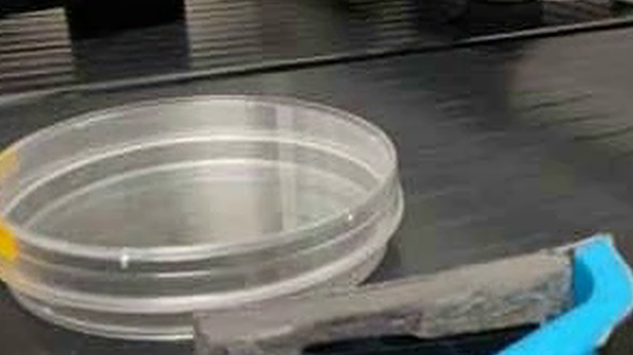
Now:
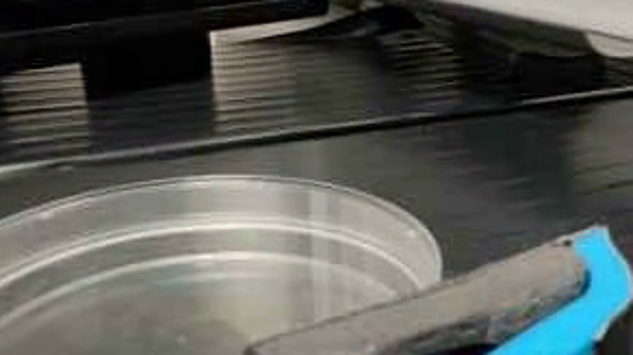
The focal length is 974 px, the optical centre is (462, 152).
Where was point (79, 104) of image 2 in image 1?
[63, 44]
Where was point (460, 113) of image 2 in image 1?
[414, 49]
